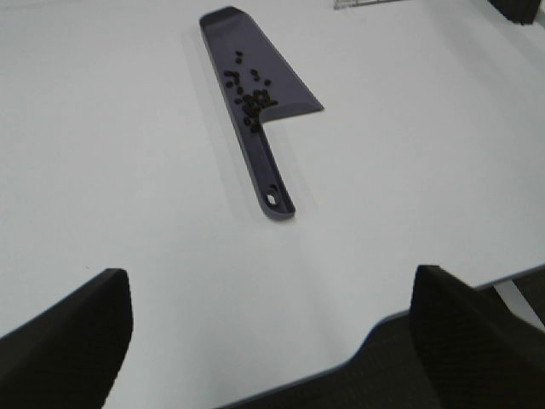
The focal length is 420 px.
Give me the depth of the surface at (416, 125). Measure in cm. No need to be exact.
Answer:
~49 cm
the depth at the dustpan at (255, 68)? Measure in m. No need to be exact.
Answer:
~0.55 m
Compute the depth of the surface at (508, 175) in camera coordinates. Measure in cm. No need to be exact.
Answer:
~46 cm
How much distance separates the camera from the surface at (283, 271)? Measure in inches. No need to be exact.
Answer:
~15 in
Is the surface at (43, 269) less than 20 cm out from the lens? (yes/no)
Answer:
No
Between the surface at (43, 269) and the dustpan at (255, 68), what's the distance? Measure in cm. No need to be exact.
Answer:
~34 cm
